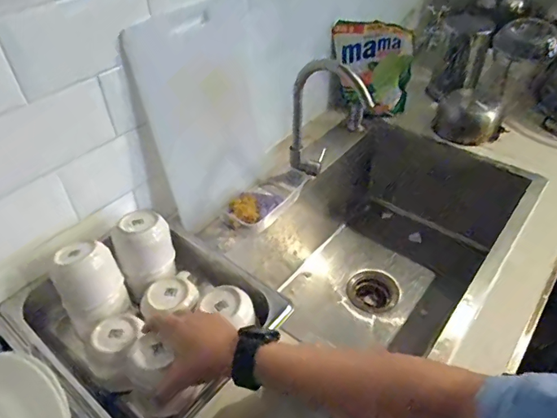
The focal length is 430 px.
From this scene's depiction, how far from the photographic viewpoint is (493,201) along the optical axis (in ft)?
3.320

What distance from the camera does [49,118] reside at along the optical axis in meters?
0.552

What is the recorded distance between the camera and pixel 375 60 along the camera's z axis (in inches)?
38.19

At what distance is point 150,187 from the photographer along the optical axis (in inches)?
28.40

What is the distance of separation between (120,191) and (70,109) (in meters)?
0.155

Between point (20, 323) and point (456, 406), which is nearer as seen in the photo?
point (456, 406)

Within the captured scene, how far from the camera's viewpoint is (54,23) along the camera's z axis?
0.505m

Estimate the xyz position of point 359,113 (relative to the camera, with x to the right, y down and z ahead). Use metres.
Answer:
(0.185, -0.218, 0.994)

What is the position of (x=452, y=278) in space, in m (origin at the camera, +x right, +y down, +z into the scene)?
(0.433, 0.173, 1.078)

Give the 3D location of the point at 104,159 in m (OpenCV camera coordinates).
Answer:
(-0.260, -0.074, 0.643)

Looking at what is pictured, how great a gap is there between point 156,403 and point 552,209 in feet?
3.510

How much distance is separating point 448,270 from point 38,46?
3.166ft

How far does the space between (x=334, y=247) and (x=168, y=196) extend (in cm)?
54.5

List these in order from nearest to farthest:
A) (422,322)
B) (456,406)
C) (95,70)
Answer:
(456,406) → (95,70) → (422,322)

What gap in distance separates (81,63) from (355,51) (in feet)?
2.035

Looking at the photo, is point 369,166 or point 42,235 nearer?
point 42,235

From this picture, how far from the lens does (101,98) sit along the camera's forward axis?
1.954 ft

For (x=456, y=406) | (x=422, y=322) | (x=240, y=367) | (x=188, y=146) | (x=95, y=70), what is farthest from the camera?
(x=422, y=322)

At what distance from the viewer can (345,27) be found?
0.953m

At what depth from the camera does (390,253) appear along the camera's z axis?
112.2 cm

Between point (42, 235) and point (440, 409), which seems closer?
point (440, 409)

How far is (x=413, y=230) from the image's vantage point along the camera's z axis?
1090 mm

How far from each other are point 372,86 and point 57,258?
2.516ft
